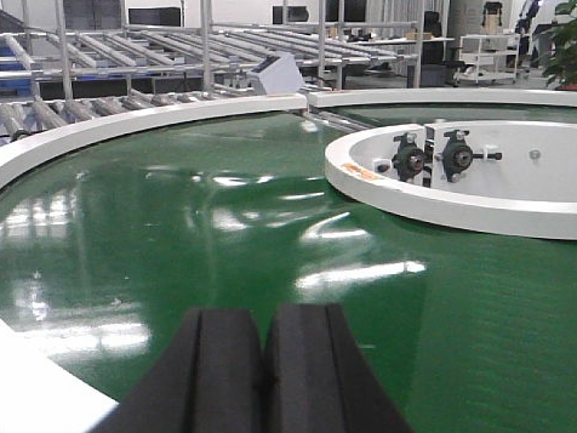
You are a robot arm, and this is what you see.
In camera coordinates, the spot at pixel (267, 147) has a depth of 1.163 metres.
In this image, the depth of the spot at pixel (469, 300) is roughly 0.558 metres.
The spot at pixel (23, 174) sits 0.955 metres from the camera.
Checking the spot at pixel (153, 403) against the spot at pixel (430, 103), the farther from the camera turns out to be the spot at pixel (430, 103).
